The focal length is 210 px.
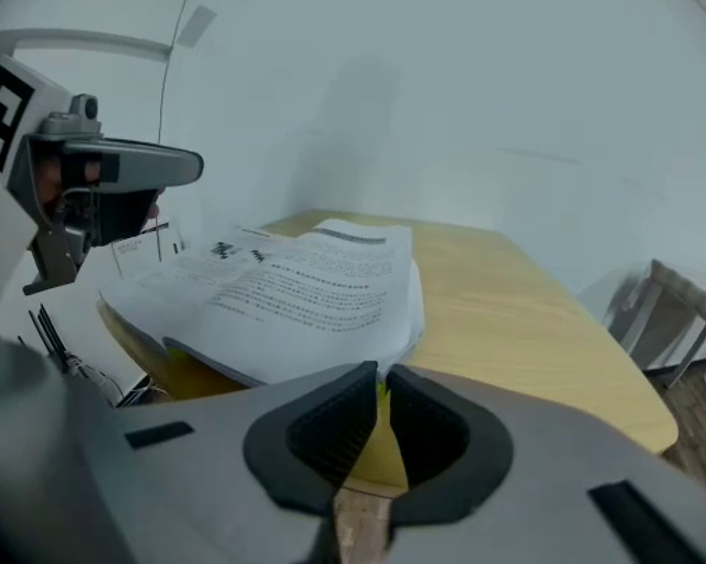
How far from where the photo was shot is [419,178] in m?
0.523

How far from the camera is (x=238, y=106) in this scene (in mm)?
583

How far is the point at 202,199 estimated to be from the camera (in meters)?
0.842

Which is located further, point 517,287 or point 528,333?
point 517,287

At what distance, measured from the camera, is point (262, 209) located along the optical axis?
752 mm

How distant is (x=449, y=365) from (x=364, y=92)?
2.185ft

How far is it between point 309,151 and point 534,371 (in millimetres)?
726

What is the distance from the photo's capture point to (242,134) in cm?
63.1

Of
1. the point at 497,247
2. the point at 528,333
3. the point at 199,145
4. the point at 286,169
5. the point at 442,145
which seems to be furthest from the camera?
the point at 199,145

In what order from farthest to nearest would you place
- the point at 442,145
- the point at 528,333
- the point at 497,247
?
the point at 442,145 → the point at 497,247 → the point at 528,333

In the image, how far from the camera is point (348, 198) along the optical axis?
622mm

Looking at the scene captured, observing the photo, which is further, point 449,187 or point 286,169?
point 286,169

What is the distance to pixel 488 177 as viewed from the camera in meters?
0.454

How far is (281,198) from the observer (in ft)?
2.305

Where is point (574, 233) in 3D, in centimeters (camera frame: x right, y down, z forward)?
(66.4, -13.2, 41.9)

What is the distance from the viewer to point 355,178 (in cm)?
58.6

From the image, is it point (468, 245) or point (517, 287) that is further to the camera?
point (468, 245)

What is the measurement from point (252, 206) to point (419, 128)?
0.654m

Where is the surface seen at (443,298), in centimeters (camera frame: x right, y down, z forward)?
(10.2, 2.1, 22.6)

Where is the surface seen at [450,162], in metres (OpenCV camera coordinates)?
(0.257, -0.322, 0.472)

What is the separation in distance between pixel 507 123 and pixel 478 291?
19.83 inches

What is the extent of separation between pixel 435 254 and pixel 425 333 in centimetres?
20.4

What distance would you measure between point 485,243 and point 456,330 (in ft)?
1.079
